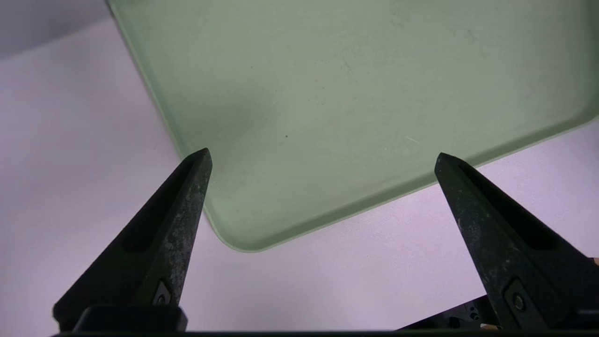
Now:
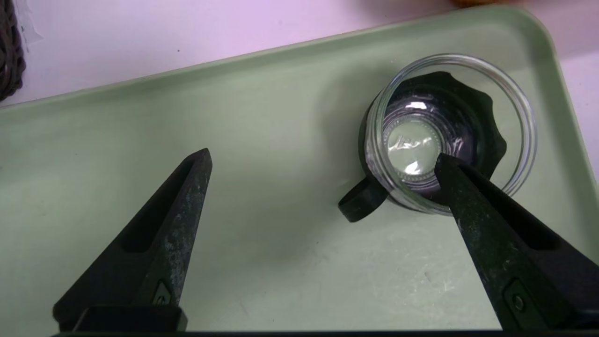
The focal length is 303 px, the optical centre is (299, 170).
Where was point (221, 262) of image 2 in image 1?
[328, 34]
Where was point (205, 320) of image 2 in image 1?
[322, 75]
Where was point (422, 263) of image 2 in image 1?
[465, 24]
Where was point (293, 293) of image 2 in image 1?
[379, 52]
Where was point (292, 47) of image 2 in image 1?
out of view
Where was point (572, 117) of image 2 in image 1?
out of view
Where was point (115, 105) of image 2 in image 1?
out of view
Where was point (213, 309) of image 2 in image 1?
[327, 68]
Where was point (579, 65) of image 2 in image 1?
out of view
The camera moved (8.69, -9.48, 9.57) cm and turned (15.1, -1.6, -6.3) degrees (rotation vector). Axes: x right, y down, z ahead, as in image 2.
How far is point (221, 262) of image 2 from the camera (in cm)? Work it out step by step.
Match in image 1: (328, 34)
Lens distortion: small
With the camera's turn undone = (328, 34) rotated by (-15.1, 1.6, 6.3) degrees = (344, 125)
Shift in y = 125 - 262 = -137 px
Pixels from centre = 125 - 170 = -45 px
Depth = (focal length * move down - pixels from centre * move ahead) / shift = (303 * (-9.48) - (-45) * 9.57) / (-137) = (-2872.44 - (-430.65)) / (-137) = -2441.79 / (-137) = 17.8 cm
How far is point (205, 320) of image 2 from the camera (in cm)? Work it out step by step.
Match in image 1: (322, 75)
Lens distortion: small
With the camera's turn undone = (322, 75) rotated by (-15.1, 1.6, 6.3) degrees = (335, 161)
Shift in y = 161 - 320 = -159 px
Pixels from centre = 161 - 170 = -9 px
Depth = (focal length * move down - pixels from centre * move ahead) / shift = (303 * (-9.48) - (-9) * 9.57) / (-159) = (-2872.44 - (-86.13)) / (-159) = -2786.31 / (-159) = 17.5 cm
